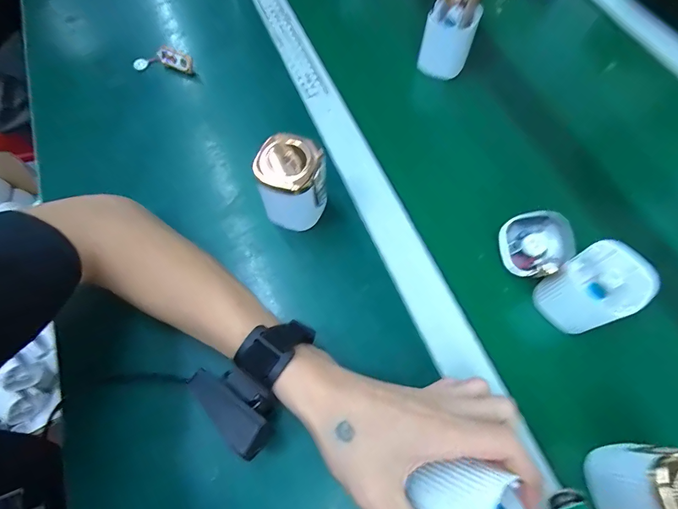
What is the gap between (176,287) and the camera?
10.71 inches

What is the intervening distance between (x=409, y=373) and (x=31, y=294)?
283 millimetres

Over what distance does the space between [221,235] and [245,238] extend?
23 millimetres

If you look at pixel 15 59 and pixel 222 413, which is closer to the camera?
pixel 222 413

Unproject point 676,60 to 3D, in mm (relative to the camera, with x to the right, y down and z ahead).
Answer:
(471, -270, 510)

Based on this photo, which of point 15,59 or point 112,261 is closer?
point 112,261

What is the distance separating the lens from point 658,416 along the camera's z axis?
0.328 meters

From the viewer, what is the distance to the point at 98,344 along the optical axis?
0.958ft

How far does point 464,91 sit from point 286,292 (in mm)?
354

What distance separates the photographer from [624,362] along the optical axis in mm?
345

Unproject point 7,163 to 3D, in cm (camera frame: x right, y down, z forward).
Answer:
(-60.9, -16.6, 67.1)

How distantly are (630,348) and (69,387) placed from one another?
19.23 inches

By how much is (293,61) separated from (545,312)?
393 millimetres

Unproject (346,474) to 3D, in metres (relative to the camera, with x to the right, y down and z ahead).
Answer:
(0.005, 0.129, 0.215)

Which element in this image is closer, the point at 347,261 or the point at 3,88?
the point at 347,261

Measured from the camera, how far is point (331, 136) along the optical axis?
0.401 metres

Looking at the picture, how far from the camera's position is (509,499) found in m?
0.209

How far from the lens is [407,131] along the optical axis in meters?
0.479

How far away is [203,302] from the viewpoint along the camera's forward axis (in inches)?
10.92

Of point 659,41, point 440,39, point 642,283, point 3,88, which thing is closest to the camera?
point 642,283

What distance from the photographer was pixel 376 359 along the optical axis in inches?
12.54

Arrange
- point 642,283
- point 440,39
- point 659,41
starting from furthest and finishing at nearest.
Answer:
point 659,41
point 440,39
point 642,283

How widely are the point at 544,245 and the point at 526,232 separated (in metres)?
0.019
